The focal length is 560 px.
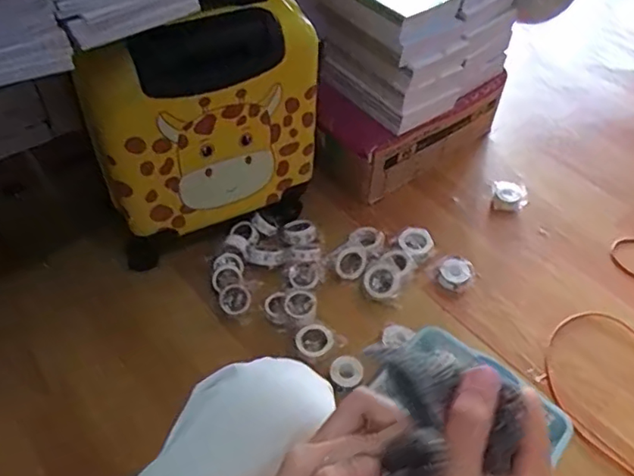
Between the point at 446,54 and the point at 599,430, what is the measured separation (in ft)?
2.274

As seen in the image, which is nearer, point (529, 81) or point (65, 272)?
point (65, 272)

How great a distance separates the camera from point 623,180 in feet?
4.019

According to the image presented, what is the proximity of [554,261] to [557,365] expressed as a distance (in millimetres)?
230

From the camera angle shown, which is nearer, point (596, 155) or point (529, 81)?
point (596, 155)

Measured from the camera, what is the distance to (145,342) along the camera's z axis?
3.407 ft

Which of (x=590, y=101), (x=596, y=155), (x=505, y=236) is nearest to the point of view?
(x=505, y=236)

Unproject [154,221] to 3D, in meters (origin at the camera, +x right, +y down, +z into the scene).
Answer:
(-0.270, -0.027, 0.940)

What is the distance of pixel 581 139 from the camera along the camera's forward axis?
1322mm

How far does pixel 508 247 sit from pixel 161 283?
26.30 inches

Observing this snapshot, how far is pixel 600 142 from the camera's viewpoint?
130.5cm

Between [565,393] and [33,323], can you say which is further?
[33,323]

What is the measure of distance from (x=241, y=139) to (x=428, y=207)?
1.573ft

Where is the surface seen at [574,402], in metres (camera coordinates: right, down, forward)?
(0.416, 0.265, 0.901)

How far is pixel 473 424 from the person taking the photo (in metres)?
0.263

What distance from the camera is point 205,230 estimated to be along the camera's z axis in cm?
106.8

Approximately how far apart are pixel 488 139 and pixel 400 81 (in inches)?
15.16

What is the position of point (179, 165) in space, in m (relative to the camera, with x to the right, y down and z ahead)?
(-0.214, -0.113, 0.885)

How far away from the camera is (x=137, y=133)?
2.605 feet

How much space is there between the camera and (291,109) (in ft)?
2.995

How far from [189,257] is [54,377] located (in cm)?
31.0

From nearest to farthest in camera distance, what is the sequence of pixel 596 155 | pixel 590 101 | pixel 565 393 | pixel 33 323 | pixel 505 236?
pixel 565 393 < pixel 33 323 < pixel 505 236 < pixel 596 155 < pixel 590 101

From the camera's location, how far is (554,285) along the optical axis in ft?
3.408
